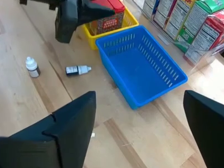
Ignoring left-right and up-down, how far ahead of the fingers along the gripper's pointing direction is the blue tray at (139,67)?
Ignoring sideways offset, the blue tray at (139,67) is ahead of the fingertips along the gripper's axis by 269 millimetres.
